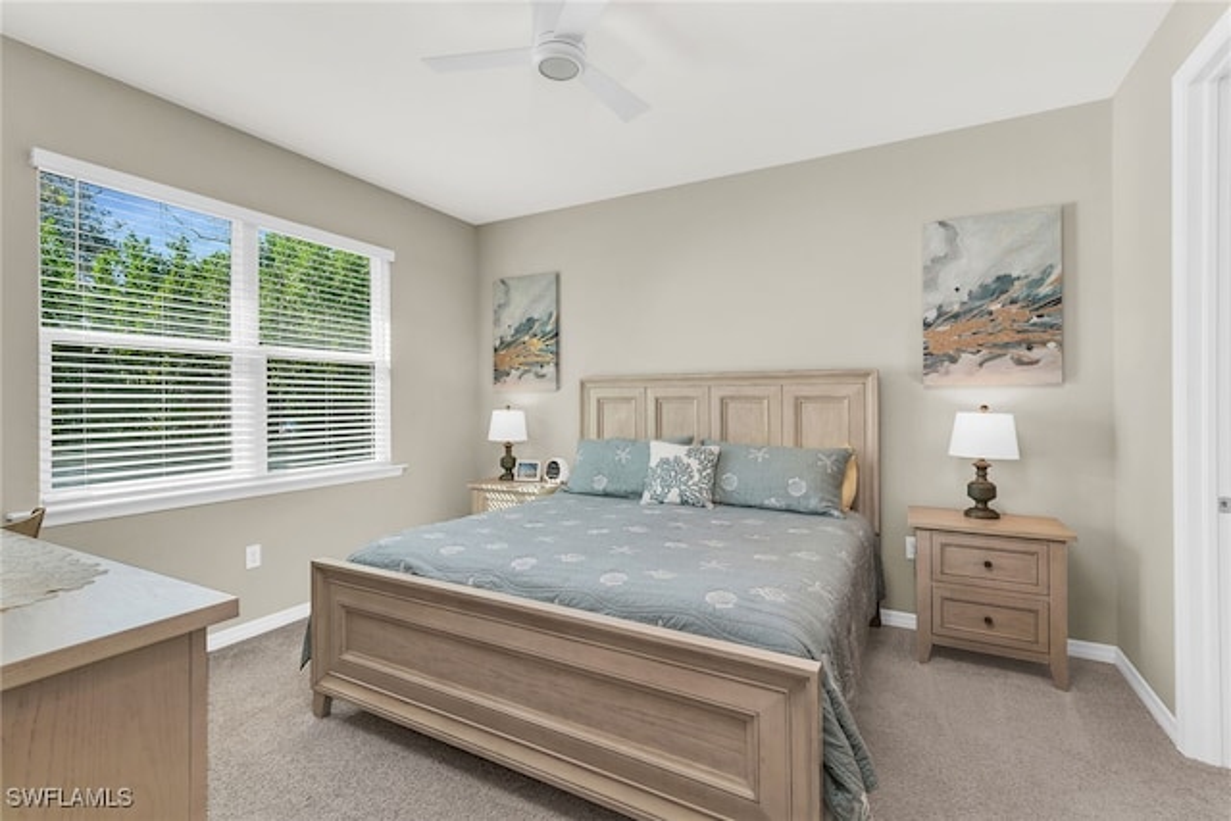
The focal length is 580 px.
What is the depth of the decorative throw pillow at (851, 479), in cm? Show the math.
Edge pixels: (853, 453), (848, 511)
Real size ≈ 31.6 cm
Size in the image = √((853 − 848)² + (511 − 453)²) = 58 px
Depth = focal length × real size ÷ size in the image = 580 × 31.6 ÷ 58 = 316.0 cm
